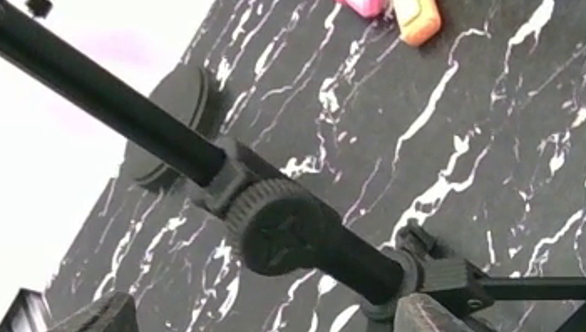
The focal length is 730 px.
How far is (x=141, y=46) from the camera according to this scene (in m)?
0.684

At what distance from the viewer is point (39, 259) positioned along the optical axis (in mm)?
690

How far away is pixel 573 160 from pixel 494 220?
4.2 centimetres

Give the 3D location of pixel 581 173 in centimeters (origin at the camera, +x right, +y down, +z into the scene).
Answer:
(11.8, 0.3, 29.4)

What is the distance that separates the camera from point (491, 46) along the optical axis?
0.372 m

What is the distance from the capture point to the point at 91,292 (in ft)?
1.968

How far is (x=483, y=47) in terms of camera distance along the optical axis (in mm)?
376

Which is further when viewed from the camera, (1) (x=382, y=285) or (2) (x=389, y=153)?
(2) (x=389, y=153)

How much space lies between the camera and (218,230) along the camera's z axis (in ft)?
1.605

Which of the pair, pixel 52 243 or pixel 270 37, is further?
pixel 52 243

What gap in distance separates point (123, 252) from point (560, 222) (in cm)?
38.5

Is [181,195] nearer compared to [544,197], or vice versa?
[544,197]

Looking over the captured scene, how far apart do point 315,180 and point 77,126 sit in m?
0.323

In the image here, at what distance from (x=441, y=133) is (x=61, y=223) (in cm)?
44.2

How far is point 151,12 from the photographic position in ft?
2.238

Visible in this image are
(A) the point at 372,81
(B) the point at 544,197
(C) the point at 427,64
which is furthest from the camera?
(A) the point at 372,81

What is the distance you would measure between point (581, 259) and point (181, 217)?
324 millimetres

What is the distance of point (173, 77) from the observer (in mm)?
623

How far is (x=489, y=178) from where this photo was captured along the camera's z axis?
0.330 metres

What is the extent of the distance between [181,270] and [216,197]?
337mm

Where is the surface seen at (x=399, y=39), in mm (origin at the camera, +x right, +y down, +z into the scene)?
(63, -74, 435)

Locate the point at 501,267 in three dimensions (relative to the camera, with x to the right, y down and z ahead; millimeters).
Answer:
(88, 43, 303)

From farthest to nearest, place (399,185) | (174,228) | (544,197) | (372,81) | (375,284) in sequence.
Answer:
1. (174,228)
2. (372,81)
3. (399,185)
4. (544,197)
5. (375,284)
